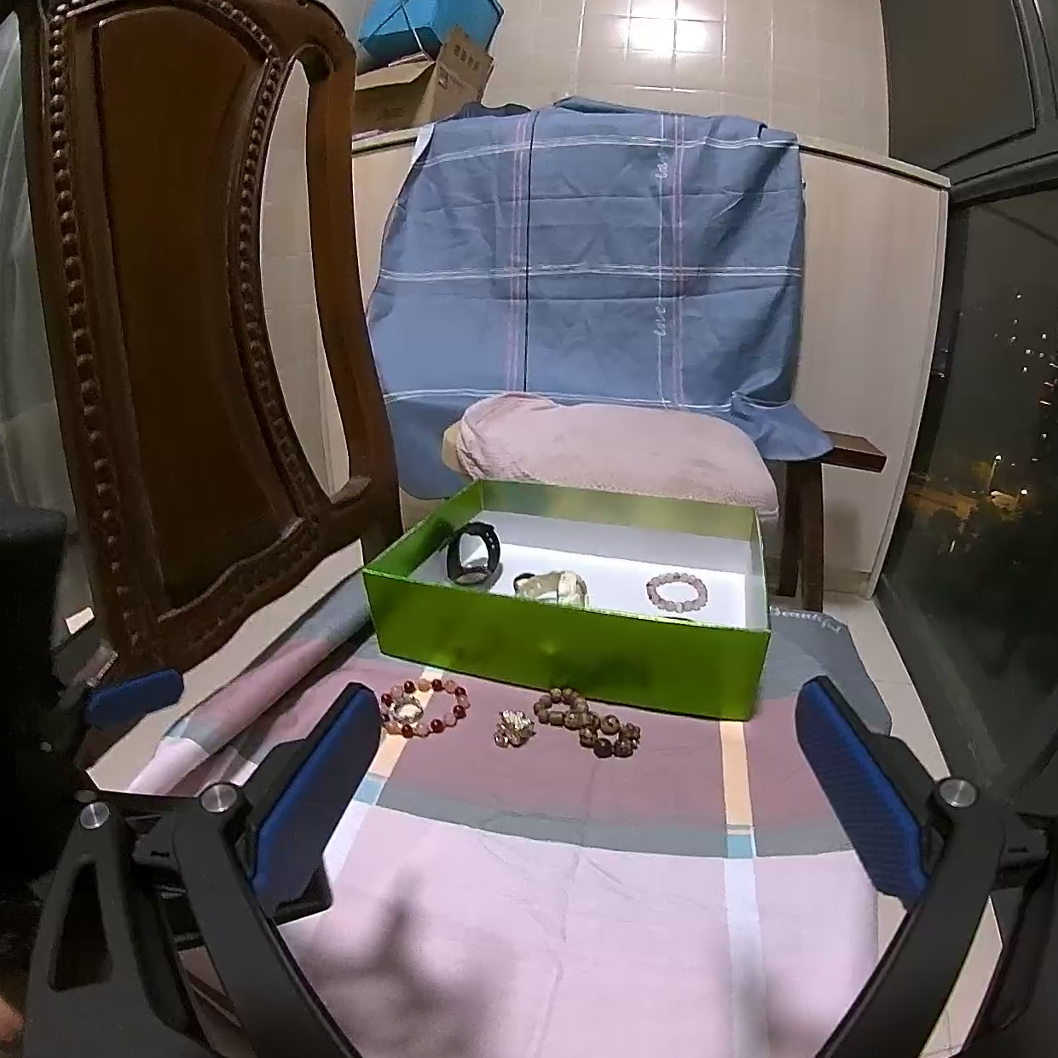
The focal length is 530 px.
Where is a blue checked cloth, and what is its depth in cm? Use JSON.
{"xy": [578, 249], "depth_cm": 99.3}
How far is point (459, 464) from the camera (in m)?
0.591
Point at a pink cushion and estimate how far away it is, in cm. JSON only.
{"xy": [625, 448], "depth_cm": 59.3}
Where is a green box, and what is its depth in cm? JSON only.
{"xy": [667, 664], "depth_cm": 31.0}
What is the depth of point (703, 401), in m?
1.063
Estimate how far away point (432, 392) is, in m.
1.003
